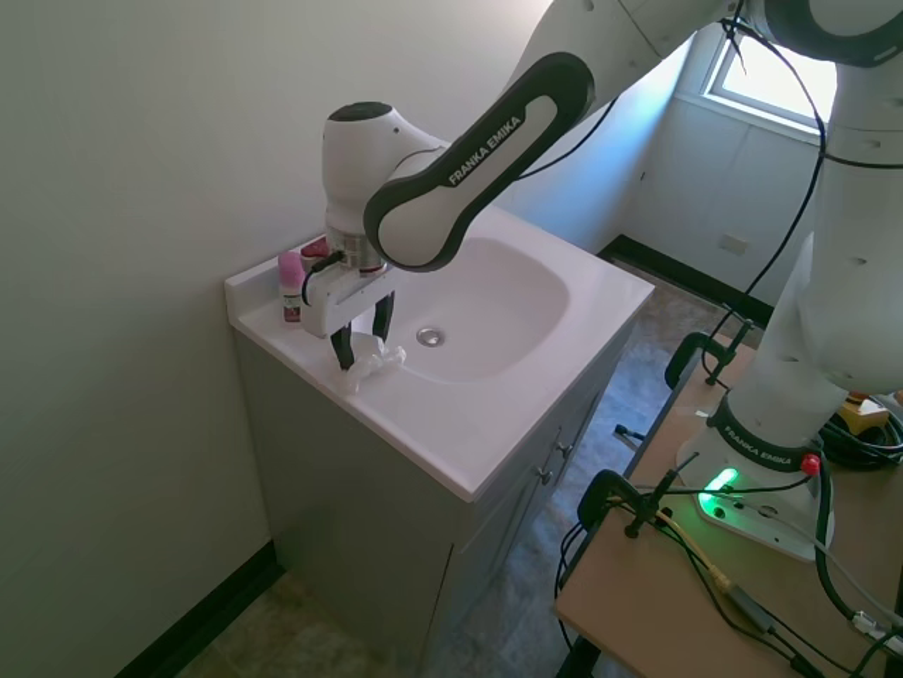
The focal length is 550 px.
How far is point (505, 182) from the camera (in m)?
0.508
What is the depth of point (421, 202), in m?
0.519
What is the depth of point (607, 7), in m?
0.456
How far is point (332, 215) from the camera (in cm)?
64.3
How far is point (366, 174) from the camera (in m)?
0.597
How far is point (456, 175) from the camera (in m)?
0.505
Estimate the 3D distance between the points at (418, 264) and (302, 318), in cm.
19.6
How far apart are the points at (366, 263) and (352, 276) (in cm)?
2.5
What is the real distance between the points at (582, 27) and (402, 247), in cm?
24.4
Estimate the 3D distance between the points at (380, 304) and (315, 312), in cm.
14.8
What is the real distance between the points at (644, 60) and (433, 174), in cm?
20.7
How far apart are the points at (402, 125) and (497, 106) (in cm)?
14.6
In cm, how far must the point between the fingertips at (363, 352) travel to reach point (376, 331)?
3.9
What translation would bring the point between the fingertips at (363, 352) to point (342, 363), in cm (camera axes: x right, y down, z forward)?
-2.4, 1.5, -3.3
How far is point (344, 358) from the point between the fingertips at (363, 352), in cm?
5.2
